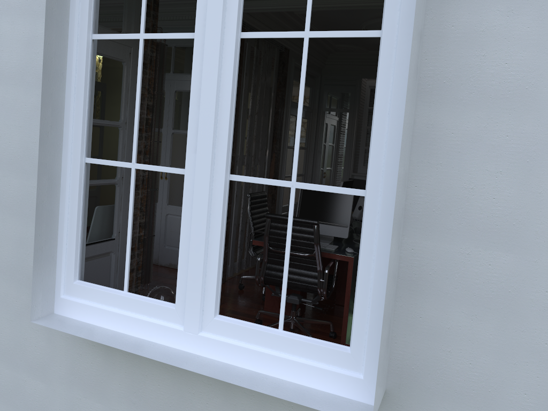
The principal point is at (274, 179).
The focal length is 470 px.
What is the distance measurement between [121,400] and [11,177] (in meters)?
1.25

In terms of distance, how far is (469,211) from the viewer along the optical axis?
1612 millimetres

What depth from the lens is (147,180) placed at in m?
3.88

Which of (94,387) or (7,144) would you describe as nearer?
(94,387)

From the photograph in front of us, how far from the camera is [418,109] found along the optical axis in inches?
65.6

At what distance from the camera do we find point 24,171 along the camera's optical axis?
2.42m

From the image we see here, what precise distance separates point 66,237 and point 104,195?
1.37 meters

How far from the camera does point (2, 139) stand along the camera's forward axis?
2.48 meters

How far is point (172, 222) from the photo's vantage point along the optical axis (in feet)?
18.2

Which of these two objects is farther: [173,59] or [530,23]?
[173,59]

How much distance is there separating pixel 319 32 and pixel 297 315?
9.86 feet

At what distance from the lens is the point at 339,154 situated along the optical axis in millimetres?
8965

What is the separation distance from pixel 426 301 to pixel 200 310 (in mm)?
861

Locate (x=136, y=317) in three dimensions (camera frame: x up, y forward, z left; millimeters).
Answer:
(-586, 2012, 585)

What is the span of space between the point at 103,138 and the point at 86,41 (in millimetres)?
1436

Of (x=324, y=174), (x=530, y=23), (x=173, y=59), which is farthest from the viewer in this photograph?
(x=324, y=174)

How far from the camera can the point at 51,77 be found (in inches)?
80.3

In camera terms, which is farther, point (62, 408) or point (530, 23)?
point (62, 408)

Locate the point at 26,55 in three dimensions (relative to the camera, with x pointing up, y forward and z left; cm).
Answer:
(62, 239, 125)

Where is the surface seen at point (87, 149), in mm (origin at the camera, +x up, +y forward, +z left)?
(133, 2148, 845)

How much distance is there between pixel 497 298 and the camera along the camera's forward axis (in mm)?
1589

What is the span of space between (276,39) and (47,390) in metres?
4.41

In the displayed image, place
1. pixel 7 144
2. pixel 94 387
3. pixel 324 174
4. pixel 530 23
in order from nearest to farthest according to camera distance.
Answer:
1. pixel 530 23
2. pixel 94 387
3. pixel 7 144
4. pixel 324 174
